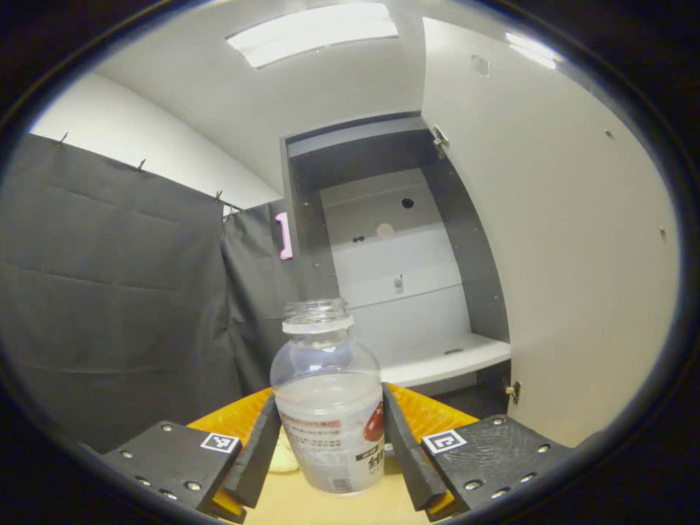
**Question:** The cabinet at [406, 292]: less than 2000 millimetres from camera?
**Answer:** Yep

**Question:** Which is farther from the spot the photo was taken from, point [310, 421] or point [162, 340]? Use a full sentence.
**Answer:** Depth comparison of point [310, 421] and point [162, 340]: the farther is point [162, 340].

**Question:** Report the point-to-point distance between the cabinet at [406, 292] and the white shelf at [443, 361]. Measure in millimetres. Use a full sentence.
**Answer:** The distance from the cabinet at [406, 292] to the white shelf at [443, 361] is 313 millimetres.

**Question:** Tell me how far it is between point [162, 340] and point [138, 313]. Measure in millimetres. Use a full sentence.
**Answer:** A string stretched from point [162, 340] to point [138, 313] would measure 179 millimetres.

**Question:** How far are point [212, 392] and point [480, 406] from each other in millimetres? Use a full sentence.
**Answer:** The straight-line distance between point [212, 392] and point [480, 406] is 1136 millimetres.

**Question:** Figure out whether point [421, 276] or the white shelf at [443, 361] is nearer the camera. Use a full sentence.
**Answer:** Looking at the white shelf at [443, 361] and point [421, 276], what sits nearer the lens is the white shelf at [443, 361].

